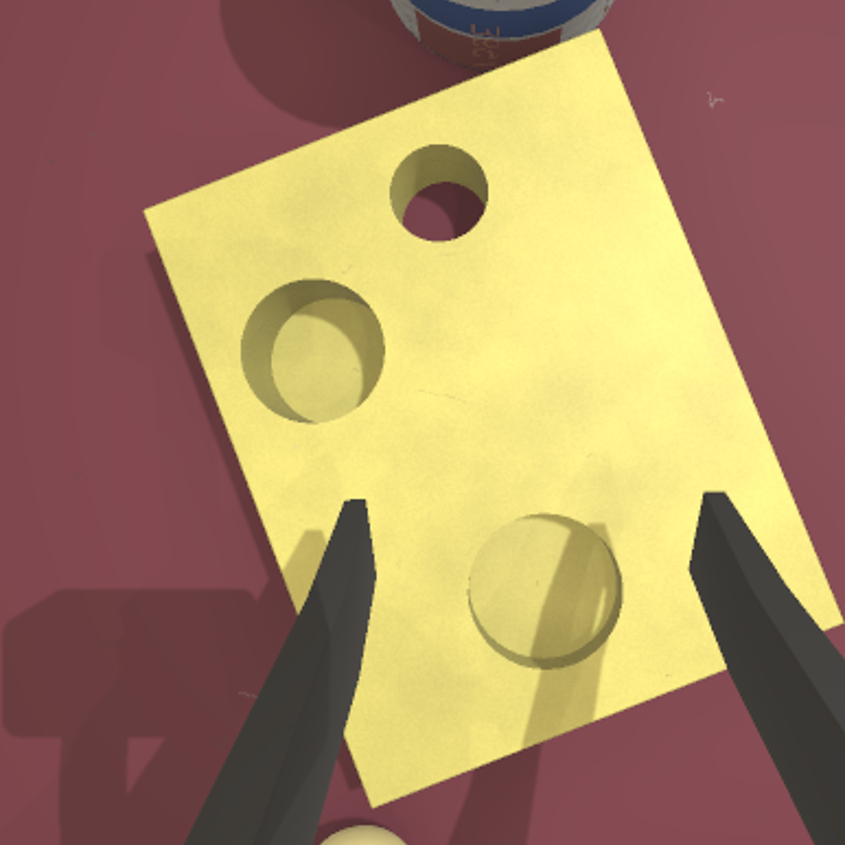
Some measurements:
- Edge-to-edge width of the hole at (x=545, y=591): 41mm
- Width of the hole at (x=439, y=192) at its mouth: 26mm
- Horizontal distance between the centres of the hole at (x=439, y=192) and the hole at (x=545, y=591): 109mm
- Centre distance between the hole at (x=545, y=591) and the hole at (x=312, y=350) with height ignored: 88mm
